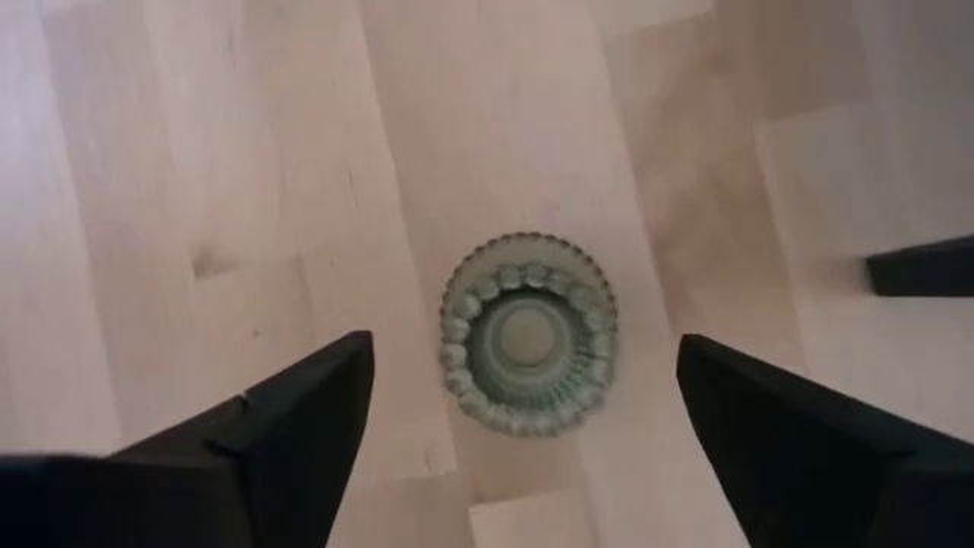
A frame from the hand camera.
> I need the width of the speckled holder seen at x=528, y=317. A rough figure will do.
approximately 7 cm
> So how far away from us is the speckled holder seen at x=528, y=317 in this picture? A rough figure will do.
approximately 19 cm
